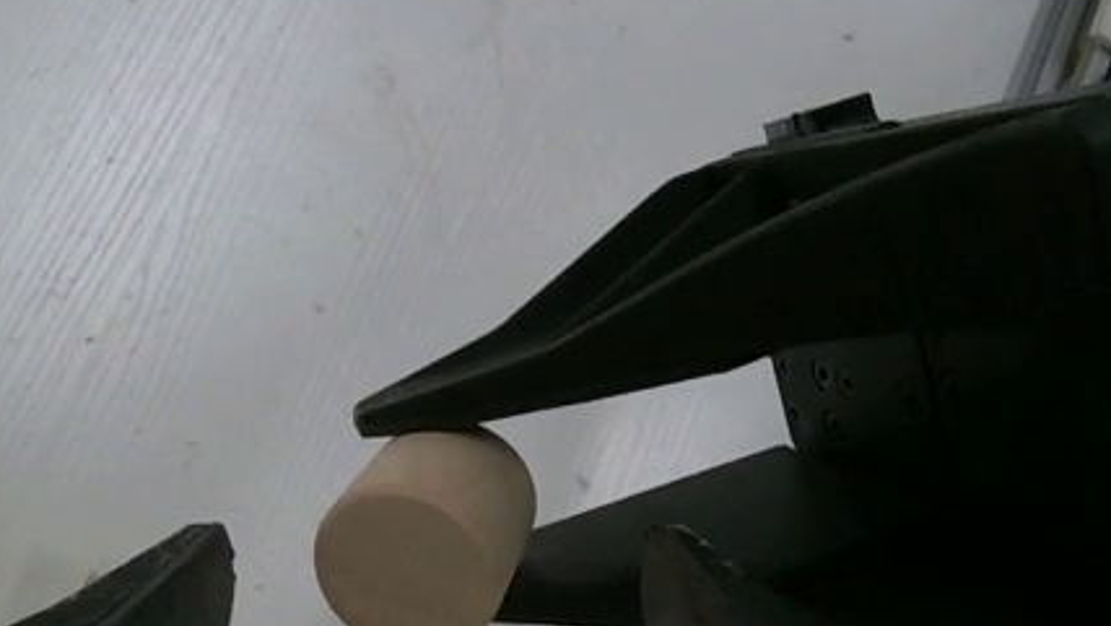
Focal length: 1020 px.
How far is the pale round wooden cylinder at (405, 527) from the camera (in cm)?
15.3
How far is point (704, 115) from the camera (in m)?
0.427
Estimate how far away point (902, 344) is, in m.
0.155
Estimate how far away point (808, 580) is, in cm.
14.7
